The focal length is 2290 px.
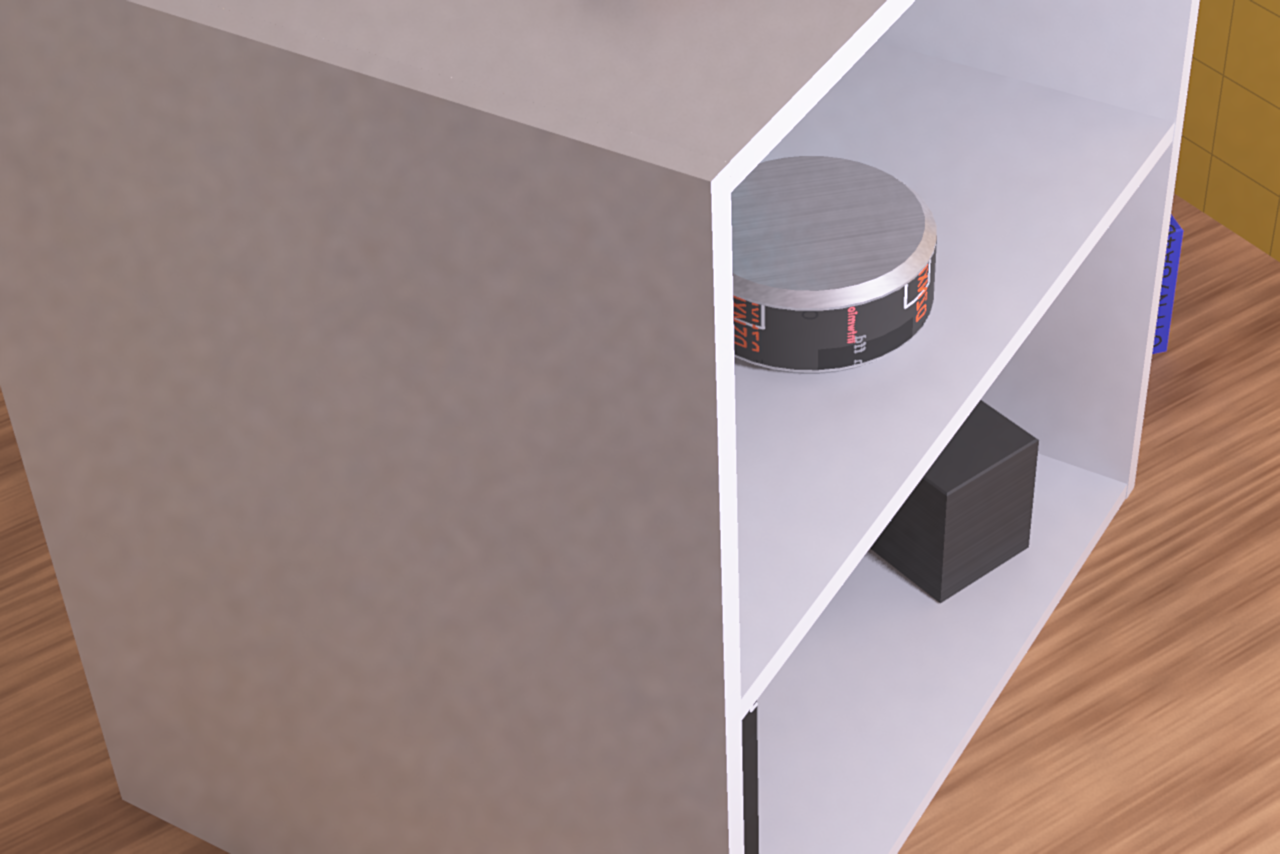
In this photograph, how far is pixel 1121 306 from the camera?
0.934m

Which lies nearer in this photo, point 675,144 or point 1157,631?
point 675,144

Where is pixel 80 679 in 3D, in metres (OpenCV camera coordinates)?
(-0.230, 0.104, 0.941)

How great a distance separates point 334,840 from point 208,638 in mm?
93

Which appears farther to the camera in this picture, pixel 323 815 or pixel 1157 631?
pixel 1157 631

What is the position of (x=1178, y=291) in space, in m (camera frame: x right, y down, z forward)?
(0.259, -0.065, 1.103)

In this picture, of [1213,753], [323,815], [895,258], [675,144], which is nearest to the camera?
[675,144]

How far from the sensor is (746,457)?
735mm

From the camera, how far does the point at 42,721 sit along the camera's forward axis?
925 mm

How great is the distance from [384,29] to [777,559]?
0.692ft

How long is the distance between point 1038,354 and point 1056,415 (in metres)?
0.032

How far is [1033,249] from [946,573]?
0.561ft

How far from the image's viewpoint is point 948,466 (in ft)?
2.992

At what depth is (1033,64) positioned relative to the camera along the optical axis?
2.910 ft

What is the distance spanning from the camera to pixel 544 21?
1.922ft

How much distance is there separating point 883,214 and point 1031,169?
102mm

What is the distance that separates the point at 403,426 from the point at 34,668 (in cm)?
36.4

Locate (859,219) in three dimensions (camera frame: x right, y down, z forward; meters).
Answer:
(0.074, -0.070, 0.771)

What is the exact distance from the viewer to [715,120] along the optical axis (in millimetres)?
548

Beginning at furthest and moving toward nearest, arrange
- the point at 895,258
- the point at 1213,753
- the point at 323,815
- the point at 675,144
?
1. the point at 1213,753
2. the point at 323,815
3. the point at 895,258
4. the point at 675,144

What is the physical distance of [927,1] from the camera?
2.939ft

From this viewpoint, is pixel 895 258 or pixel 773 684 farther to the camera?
pixel 773 684

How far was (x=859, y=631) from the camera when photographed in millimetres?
931
